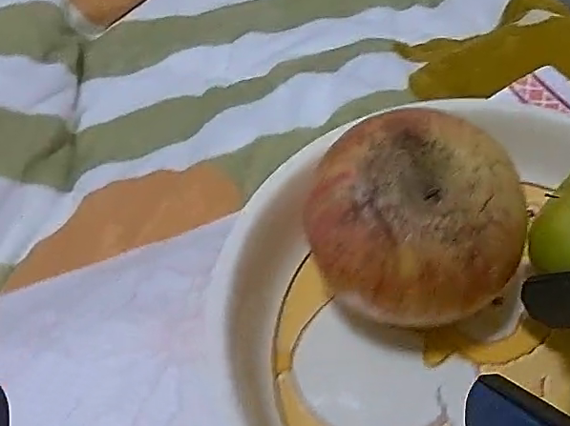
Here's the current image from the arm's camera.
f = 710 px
Operator: check: width of the reddish-yellow russeted apple @ [416, 201] < 1in? Return a boolean.
Robot: False
Operator: the reddish-yellow russeted apple @ [416, 201] or the bed cover nearer to camera
Reply in plain English.
Robot: the reddish-yellow russeted apple
